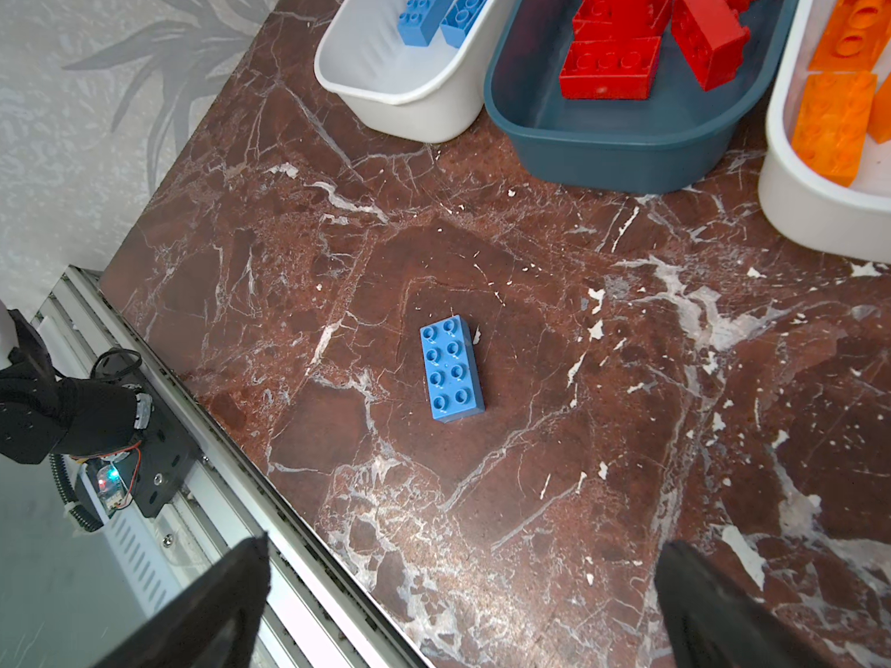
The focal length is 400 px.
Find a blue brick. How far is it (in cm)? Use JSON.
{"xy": [446, 337], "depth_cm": 27.9}
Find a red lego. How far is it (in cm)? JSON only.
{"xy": [710, 35], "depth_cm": 25.1}
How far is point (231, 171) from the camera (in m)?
0.478
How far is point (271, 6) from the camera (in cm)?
62.3
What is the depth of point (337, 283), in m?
0.358
